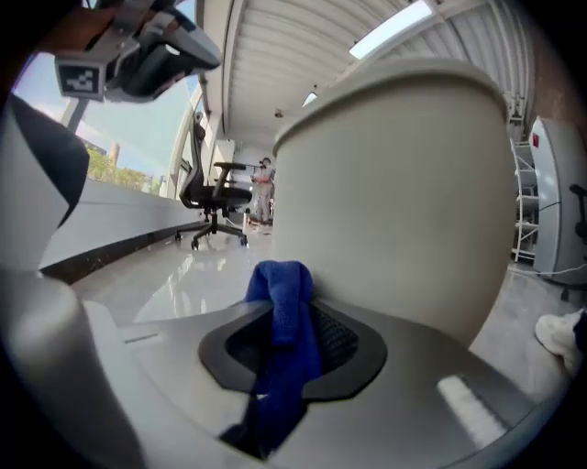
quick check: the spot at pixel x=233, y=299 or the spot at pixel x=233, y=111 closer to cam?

spot at pixel x=233, y=299

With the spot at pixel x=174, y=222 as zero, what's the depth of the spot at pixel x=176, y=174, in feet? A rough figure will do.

1

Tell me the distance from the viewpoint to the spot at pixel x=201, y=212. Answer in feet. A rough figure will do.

7

